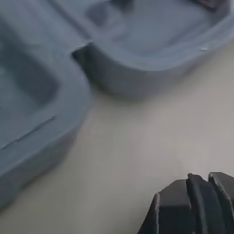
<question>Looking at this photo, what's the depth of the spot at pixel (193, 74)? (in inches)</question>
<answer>5.3 in.</answer>
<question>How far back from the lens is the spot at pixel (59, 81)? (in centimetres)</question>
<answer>10.1 cm.</answer>
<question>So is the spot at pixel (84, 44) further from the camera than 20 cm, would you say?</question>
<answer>Nope.</answer>
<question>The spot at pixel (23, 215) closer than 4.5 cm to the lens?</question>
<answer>Nope.</answer>
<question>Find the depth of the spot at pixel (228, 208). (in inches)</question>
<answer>2.8 in.</answer>
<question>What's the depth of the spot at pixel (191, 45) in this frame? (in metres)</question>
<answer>0.119 m.</answer>
